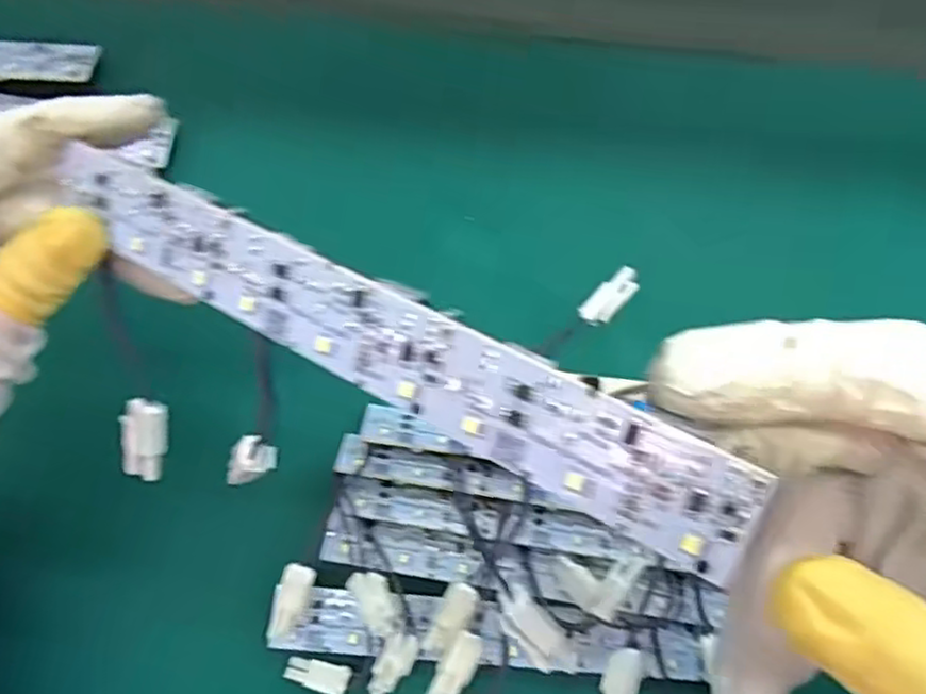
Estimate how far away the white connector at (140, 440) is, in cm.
23.9
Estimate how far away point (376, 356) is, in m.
0.166
